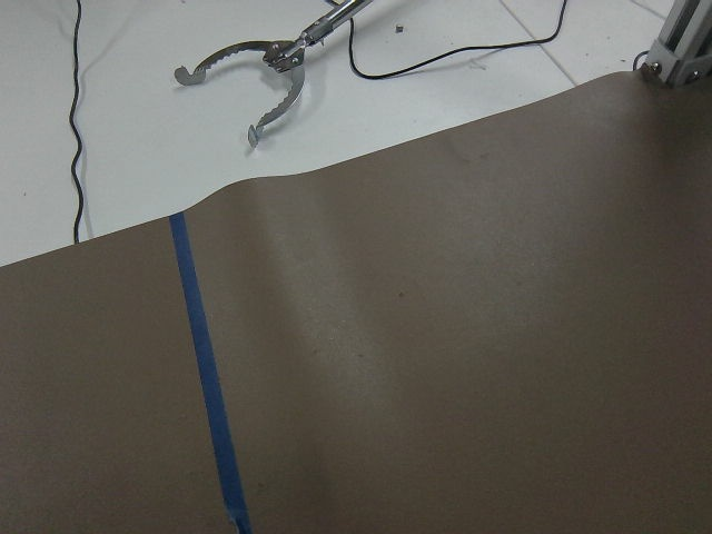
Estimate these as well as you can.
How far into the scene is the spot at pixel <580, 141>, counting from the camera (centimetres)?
~36.8 cm
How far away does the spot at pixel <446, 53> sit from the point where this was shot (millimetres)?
~594 mm
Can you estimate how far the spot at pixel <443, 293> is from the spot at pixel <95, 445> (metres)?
~0.213 m
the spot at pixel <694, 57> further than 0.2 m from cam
yes
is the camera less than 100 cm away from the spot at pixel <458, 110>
yes
